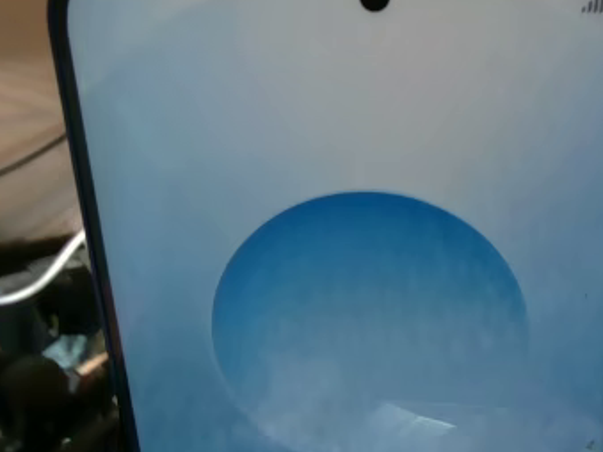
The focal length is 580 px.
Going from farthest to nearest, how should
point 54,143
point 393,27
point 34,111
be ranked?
point 54,143
point 34,111
point 393,27

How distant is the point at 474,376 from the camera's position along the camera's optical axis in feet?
0.258

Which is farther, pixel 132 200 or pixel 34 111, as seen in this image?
pixel 34 111

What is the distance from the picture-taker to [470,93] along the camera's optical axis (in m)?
0.067

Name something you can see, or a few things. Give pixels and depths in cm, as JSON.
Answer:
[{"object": "phone", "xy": [381, 280], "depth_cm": 7.6}]

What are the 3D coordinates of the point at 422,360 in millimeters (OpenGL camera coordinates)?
(17, -19, -79)

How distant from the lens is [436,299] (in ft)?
0.249

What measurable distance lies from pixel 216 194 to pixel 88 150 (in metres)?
0.017

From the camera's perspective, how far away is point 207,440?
88 millimetres

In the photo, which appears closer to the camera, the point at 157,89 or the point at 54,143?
the point at 157,89

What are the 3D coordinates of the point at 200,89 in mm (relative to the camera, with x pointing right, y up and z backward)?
(-12, 16, -72)

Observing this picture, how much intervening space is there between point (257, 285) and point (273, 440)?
2.5 centimetres

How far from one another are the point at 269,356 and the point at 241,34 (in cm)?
4.3

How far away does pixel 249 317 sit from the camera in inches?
3.18

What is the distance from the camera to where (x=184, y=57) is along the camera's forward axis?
7.1 cm

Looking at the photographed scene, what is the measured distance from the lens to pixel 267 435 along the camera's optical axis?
0.086m

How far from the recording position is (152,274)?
8.1 cm

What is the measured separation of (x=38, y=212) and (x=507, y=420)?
21.85 inches
